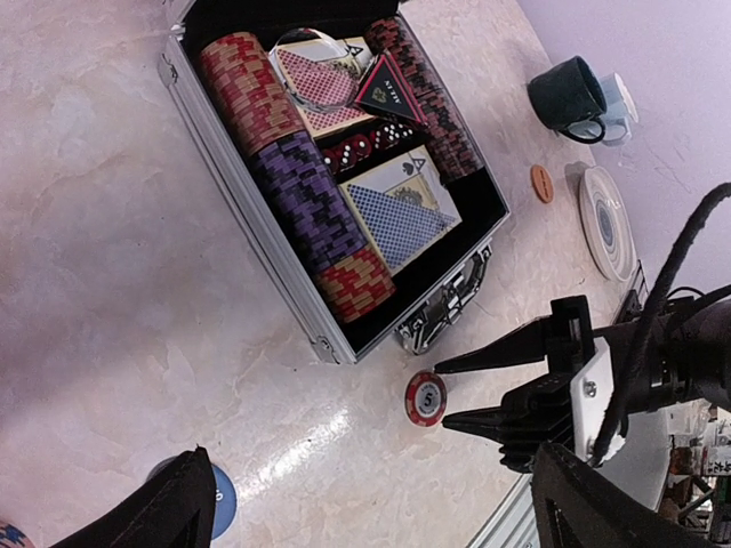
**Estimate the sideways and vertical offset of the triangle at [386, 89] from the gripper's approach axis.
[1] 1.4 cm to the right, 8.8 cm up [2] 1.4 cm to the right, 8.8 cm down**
1

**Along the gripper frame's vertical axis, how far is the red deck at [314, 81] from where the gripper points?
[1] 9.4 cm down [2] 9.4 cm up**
2

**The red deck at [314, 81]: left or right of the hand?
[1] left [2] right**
1

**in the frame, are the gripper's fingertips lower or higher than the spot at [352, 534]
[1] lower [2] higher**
2

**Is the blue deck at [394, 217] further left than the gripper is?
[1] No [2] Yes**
1

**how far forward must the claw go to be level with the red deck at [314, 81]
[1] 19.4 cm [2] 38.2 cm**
1

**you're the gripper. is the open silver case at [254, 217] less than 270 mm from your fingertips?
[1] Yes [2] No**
1

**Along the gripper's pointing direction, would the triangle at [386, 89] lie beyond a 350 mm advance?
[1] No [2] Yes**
1

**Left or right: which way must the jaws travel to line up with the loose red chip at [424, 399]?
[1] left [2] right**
2

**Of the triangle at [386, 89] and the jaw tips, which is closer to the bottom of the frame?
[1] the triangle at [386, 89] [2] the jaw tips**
2

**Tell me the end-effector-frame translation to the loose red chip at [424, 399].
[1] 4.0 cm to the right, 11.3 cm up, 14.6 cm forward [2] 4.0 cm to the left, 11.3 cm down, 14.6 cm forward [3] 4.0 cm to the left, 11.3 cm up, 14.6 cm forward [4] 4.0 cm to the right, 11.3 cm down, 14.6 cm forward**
4

